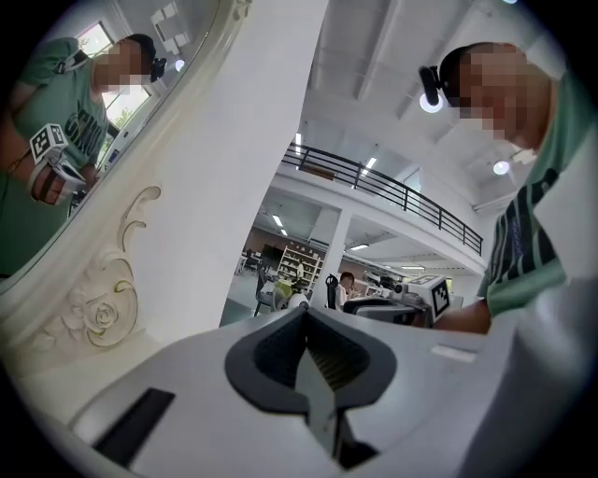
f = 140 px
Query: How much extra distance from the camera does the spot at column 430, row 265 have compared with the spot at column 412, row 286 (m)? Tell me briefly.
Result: Just about 3.65 m.
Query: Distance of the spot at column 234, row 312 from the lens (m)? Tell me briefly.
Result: It's about 2.21 m away.
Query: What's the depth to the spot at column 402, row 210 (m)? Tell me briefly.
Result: The camera is 2.68 m from the spot at column 402, row 210.
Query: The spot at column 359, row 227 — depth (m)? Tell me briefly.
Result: Approximately 3.76 m.
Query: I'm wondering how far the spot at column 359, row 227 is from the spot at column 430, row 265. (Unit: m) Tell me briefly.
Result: I'd say 3.16 m.
